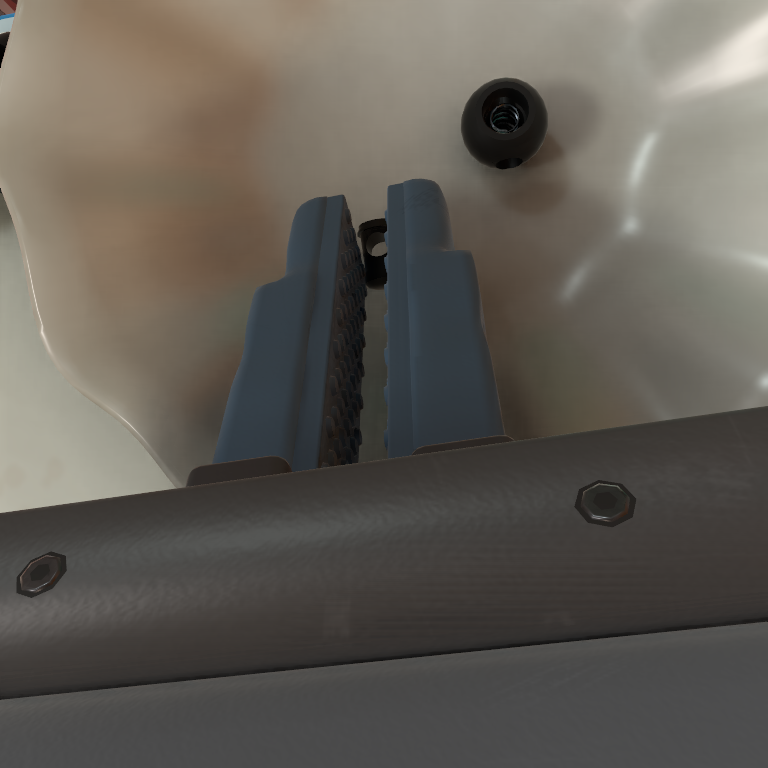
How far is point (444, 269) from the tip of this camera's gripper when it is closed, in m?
0.040

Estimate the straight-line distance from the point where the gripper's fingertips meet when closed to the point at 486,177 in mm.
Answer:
32

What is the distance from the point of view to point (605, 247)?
158 millimetres

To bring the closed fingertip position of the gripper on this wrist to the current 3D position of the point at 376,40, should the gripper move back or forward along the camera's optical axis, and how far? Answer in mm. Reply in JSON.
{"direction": "forward", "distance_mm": 19}

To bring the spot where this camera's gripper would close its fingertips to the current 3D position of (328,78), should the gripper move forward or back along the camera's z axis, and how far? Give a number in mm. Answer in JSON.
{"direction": "forward", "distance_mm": 20}

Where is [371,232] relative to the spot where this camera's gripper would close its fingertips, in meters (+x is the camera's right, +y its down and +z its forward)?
(-0.001, 0.000, 0.001)

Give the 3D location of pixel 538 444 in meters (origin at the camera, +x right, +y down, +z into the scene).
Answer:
(0.014, 0.005, 0.066)

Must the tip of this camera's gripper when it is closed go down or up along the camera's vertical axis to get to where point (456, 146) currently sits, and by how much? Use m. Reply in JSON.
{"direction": "up", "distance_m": 0.023}

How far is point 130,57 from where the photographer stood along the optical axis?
0.502 feet

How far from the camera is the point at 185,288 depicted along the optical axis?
15.6cm

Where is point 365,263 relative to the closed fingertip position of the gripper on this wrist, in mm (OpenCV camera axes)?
(-2, 6, 2)

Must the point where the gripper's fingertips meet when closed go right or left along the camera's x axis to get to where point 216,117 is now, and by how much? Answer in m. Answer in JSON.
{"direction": "left", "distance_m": 0.036}

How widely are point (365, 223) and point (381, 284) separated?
1.3 centimetres

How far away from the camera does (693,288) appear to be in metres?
0.143

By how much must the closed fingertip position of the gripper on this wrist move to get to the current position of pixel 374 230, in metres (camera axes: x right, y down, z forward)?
(0.000, 0.000, 0.001)

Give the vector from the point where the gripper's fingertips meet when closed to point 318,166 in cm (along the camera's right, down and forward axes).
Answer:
(-1.4, -1.9, 1.9)

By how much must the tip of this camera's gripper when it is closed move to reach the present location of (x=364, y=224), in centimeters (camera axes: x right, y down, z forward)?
(-0.2, -0.2, 0.2)

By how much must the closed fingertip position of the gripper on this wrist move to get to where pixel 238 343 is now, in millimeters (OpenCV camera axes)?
(-28, 23, 1)
